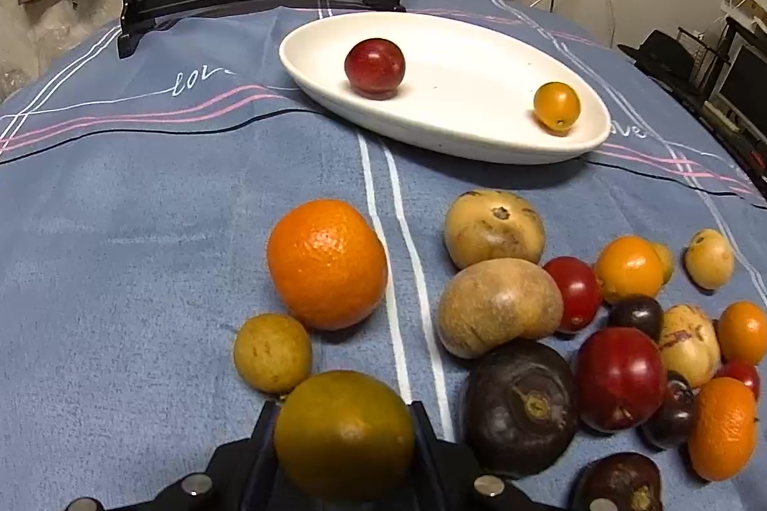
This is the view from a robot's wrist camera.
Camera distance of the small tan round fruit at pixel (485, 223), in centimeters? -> 14.6 cm.
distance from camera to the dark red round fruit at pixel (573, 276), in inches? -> 5.4 in.
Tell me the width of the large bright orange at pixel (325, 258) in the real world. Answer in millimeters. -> 37 mm.
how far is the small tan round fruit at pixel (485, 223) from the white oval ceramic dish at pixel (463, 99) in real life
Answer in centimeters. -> 16.6 cm.
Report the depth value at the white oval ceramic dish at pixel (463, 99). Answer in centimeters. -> 25.3 cm.
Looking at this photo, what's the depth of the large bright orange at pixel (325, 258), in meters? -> 0.120 m.
